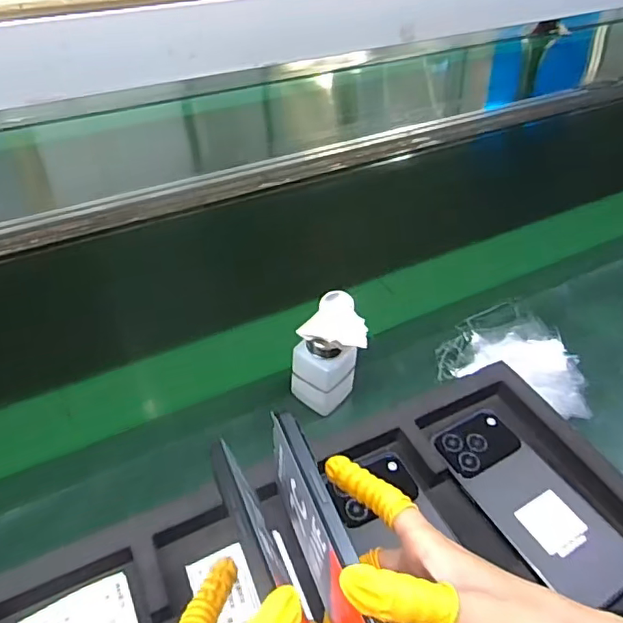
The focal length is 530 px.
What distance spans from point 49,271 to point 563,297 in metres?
0.75

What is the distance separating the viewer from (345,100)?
2.69m

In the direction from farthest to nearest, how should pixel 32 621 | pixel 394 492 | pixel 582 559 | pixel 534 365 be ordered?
pixel 534 365 > pixel 582 559 > pixel 32 621 > pixel 394 492

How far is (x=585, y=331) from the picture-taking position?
27.87 inches

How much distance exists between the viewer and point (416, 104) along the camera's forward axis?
2.06m

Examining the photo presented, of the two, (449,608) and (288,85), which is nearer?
(449,608)

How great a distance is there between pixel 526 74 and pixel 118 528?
6.288 ft

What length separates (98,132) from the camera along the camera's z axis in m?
2.35

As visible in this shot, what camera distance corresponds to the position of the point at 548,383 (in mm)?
587

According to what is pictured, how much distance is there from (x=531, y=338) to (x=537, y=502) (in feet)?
0.78

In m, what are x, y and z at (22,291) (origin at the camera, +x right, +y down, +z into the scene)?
(-0.419, -0.030, 0.758)

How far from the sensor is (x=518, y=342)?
0.63m

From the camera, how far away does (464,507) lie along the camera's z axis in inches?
17.01

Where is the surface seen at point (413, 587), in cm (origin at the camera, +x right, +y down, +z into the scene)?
(4.4, 11.9, 23.7)

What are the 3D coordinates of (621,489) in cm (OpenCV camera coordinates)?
(24.3, 13.9, 43.1)

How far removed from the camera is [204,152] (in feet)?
8.39

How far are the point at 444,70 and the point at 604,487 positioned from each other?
6.757 ft

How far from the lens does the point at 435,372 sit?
0.62m

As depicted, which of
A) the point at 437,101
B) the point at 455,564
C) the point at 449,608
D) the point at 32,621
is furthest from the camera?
the point at 437,101

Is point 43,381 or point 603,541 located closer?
point 603,541

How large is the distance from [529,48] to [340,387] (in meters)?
1.64

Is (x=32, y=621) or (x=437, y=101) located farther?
(x=437, y=101)

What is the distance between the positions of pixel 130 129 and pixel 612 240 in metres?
2.17
